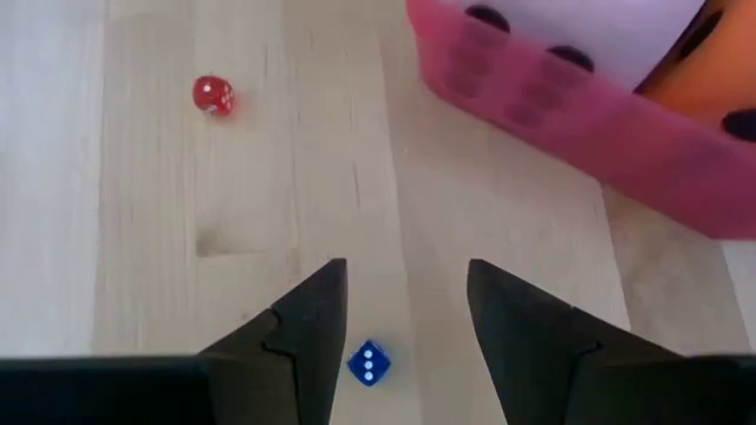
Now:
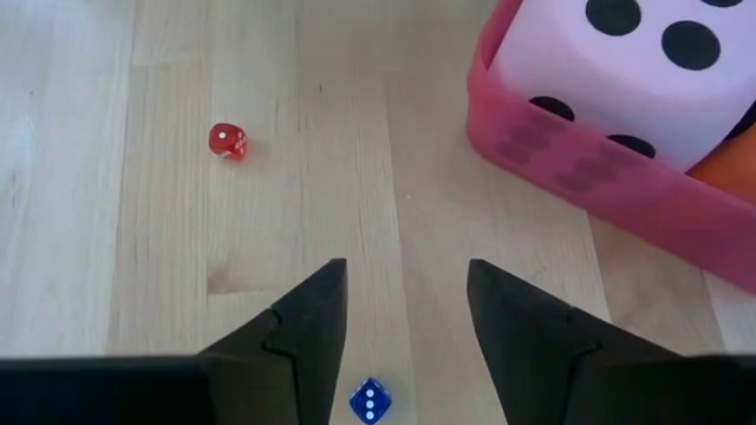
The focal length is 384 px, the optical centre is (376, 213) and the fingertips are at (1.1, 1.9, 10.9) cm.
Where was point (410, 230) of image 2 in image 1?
[407, 186]
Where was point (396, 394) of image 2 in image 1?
[395, 357]
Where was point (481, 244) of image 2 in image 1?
[479, 203]
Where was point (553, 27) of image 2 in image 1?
out of view
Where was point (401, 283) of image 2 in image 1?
[398, 242]
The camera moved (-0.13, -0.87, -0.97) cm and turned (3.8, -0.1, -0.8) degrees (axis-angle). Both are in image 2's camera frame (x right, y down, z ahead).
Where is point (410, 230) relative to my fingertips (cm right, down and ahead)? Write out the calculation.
Same point in image 1: (407, 186)
Lens distortion: small
With the camera's turn undone = (407, 186) rotated by (-3.8, 0.1, 0.8) degrees = (408, 212)
Shift in y = 212 - 230 = -18 px
Pixels from centre = 212 - 213 = -1 px
Depth = (focal length * move down - pixels from centre * move ahead) / shift = (384 * (-0.87) - (-1) * (-0.97)) / (-18) = (-334.08 - 0.97) / (-18) = -335.05 / (-18) = 18.6 cm
Right of the camera = (x - centre x) * depth / focal length = (410 - 376) * 18.6 / 384 = 1.6 cm
Down from the camera = (y - centre y) * depth / focal length = (230 - 213) * 18.6 / 384 = 0.8 cm
Offset = (right, down, depth) - fingertips = (1.6, 0.8, 18.6) - (1.1, 1.9, 10.9) = (0.5, -1.1, 7.7) cm
If I closed now, would that point be between the fingertips? no
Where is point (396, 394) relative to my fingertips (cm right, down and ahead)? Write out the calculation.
Same point in image 1: (395, 357)
Lens distortion: small
With the camera's turn undone = (395, 357) rotated by (-3.8, 0.1, 0.8) degrees = (394, 387)
Shift in y = 387 - 394 = -7 px, too small to triangulate
Estimated depth ~ 17.1 cm
Right of the camera = (x - centre x) * depth / focal length = (396 - 376) * 17.1 / 384 = 0.9 cm
Down from the camera = (y - centre y) * depth / focal length = (394 - 213) * 17.1 / 384 = 8.1 cm
Offset = (right, down, depth) - fingertips = (0.9, 8.1, 17.1) - (1.1, 1.9, 10.9) = (-0.2, 6.2, 6.2) cm
If I closed now, would that point be between the fingertips? no
